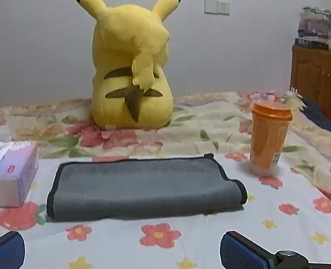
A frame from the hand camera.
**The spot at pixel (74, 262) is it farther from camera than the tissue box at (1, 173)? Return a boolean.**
False

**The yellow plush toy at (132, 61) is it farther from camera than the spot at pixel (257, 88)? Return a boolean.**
False

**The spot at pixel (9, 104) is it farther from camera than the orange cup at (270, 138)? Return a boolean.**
True

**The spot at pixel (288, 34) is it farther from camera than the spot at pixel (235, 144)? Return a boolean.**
True

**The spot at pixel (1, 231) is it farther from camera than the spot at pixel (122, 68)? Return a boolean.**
False

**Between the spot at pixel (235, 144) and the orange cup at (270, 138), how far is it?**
21.6 cm.

